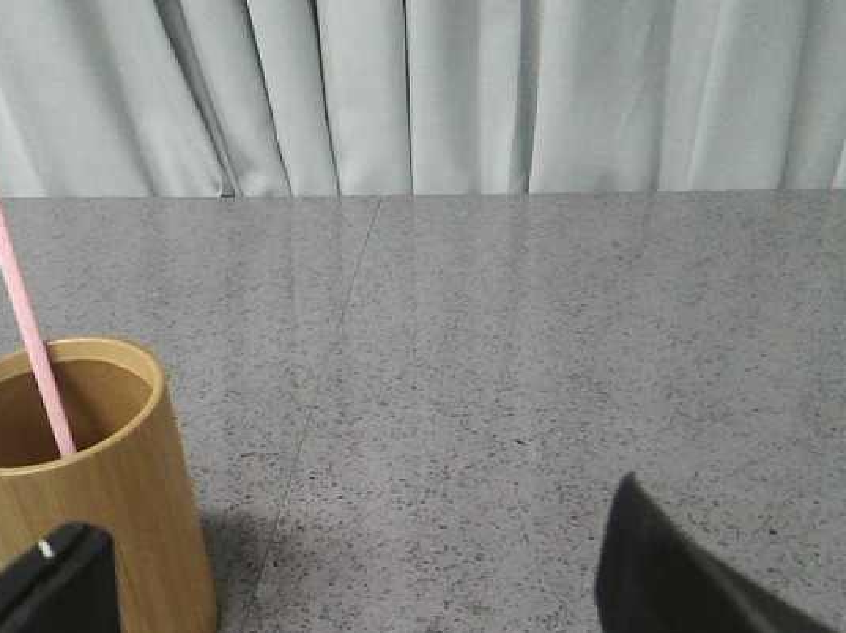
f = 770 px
**What is the distance that the fingertips are from the bamboo cylinder?**
17 cm.

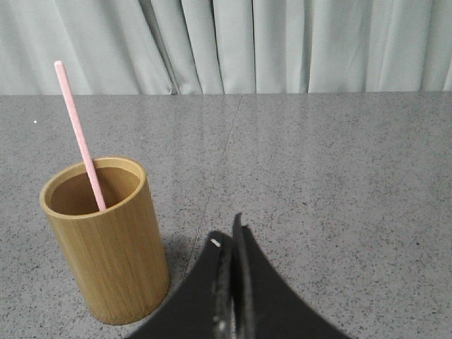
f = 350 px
**What is the distance that the fingertips are from the pink chopstick?**
25 cm.

